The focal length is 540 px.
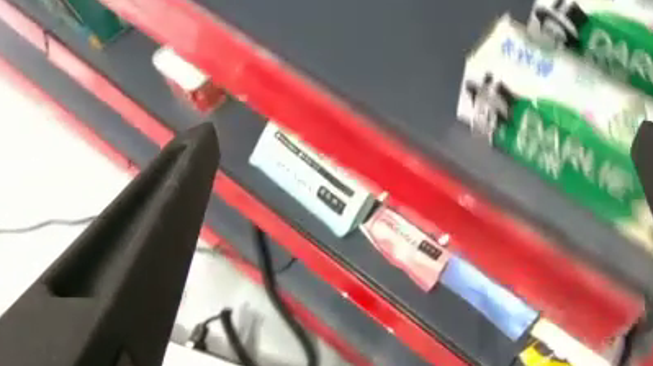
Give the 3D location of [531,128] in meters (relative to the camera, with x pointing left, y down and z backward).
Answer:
(-0.095, -0.025, -0.240)

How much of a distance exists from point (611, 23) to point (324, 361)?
3.057ft

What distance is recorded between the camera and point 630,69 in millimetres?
255

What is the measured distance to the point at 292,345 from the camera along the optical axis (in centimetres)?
108.8

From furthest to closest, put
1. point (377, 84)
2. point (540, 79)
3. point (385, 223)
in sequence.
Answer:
point (385, 223)
point (377, 84)
point (540, 79)

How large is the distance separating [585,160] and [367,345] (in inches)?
31.36

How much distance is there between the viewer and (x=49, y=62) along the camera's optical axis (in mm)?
1303

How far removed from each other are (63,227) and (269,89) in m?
1.086

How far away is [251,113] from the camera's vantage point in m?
0.800

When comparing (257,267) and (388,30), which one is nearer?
(388,30)

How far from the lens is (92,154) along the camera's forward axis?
4.215ft

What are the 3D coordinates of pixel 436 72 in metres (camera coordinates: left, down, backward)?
(-0.063, -0.063, -0.299)

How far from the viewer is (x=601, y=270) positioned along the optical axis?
9.57 inches

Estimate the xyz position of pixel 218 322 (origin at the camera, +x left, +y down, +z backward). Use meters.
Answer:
(0.214, 0.282, -1.126)

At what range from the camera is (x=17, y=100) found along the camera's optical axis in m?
1.375

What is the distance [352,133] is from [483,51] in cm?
8.7

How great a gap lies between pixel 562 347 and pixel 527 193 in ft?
1.304

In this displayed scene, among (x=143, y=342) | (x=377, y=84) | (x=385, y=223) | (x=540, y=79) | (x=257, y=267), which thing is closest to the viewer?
(x=143, y=342)

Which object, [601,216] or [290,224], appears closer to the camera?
[601,216]

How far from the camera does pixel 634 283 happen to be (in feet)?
0.780

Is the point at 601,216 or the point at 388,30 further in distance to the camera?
the point at 388,30

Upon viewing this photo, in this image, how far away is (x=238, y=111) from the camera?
2.636ft

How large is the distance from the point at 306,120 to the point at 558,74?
0.478ft
